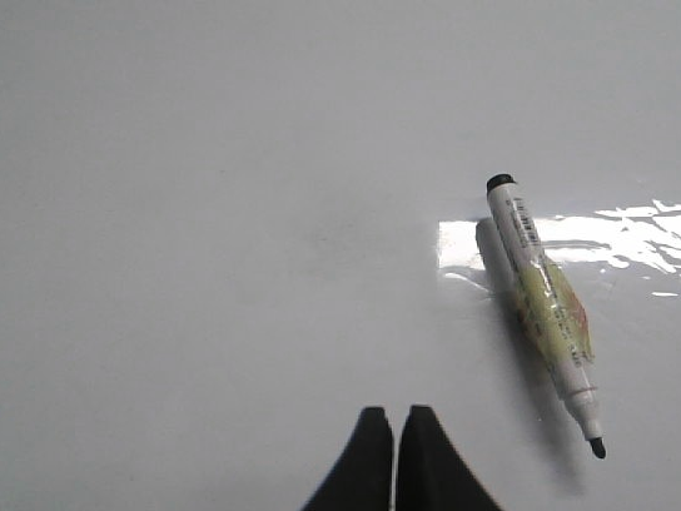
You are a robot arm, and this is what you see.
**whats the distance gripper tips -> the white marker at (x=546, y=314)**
160 millimetres

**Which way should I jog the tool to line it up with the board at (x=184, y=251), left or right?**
left

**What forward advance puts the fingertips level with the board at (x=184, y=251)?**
190 millimetres

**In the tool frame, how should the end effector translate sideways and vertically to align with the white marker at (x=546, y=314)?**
66 millimetres right; 36 millimetres down

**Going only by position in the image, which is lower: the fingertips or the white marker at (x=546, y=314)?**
the fingertips

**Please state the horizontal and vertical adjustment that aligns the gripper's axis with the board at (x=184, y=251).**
100 millimetres left; 23 millimetres down

